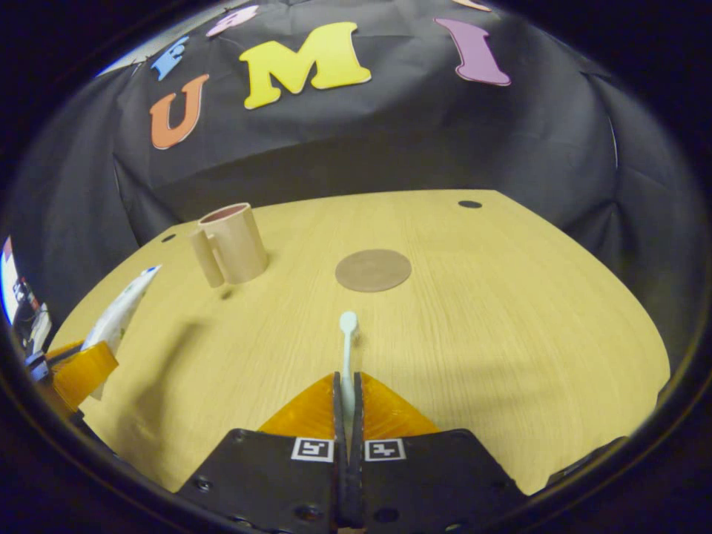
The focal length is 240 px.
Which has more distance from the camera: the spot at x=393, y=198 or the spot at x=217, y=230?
spot at x=393, y=198
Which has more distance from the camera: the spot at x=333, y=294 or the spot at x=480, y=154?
spot at x=480, y=154
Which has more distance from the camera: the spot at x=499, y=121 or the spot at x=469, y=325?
spot at x=499, y=121
